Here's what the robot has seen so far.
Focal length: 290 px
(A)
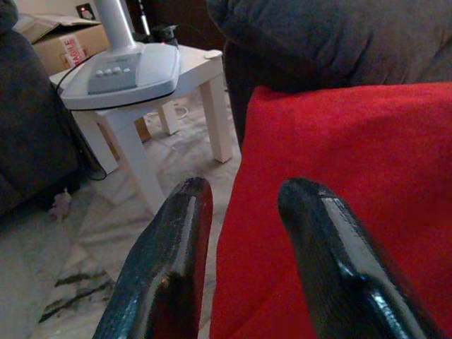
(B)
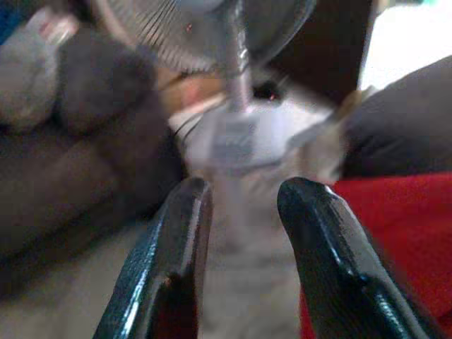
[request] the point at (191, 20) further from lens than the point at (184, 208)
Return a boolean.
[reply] True
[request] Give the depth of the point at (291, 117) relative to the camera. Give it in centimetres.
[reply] 78.3
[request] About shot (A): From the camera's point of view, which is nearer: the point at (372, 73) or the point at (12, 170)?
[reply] point at (372, 73)
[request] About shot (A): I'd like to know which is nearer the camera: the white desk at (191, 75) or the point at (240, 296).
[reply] point at (240, 296)
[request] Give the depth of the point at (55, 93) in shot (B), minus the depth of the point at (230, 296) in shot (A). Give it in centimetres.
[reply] 39.8
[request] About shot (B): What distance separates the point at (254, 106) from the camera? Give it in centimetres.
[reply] 74.9
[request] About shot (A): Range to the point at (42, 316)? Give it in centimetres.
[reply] 64.0
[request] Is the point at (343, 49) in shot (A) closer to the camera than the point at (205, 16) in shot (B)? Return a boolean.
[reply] True
